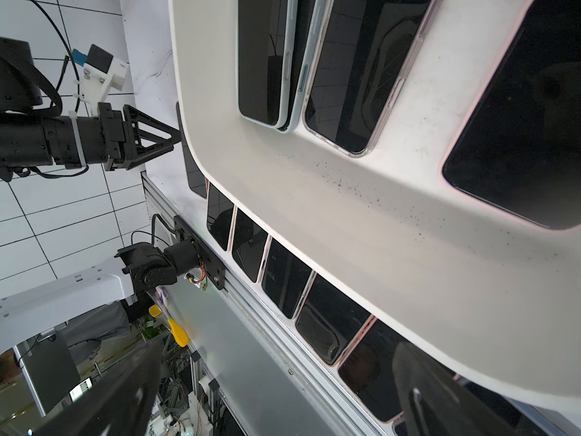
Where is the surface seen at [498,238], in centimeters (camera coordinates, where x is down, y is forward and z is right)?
(1.3, 17.1, 14.0)

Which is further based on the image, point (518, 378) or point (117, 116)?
point (117, 116)

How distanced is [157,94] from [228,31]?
0.953ft

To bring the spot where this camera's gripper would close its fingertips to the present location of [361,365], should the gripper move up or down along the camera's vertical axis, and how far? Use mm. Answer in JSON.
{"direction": "down", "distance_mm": 108}

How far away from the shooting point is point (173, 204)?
57.2 centimetres

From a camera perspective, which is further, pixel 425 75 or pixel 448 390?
pixel 425 75

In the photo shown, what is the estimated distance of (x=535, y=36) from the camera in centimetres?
13.0

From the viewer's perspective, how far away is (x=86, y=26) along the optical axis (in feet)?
1.516

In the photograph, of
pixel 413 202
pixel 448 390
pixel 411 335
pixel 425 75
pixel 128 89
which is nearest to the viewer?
pixel 448 390

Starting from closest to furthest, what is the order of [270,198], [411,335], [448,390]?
[448,390]
[411,335]
[270,198]

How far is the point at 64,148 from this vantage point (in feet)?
0.895

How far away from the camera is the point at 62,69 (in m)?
0.446

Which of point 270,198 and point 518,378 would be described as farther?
point 270,198

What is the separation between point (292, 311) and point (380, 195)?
0.210 metres

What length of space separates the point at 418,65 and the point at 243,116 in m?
0.180

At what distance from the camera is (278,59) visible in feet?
0.745

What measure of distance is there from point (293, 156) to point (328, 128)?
5.9 centimetres

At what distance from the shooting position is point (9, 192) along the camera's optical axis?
483 millimetres

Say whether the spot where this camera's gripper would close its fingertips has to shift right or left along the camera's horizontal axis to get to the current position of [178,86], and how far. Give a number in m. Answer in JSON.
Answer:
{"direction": "left", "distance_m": 0.112}

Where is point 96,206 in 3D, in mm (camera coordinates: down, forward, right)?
(-28, 621, -516)

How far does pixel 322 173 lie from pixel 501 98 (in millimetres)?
144

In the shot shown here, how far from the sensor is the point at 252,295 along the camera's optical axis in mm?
436

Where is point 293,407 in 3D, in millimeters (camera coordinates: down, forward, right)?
(323, 447, 5)

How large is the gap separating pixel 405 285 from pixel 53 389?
110.2 cm

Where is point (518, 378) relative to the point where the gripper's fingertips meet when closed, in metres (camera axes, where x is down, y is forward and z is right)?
(0.021, 0.027, 0.113)

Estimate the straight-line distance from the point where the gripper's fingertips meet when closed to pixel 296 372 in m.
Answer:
0.363

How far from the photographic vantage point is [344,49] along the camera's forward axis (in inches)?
7.73
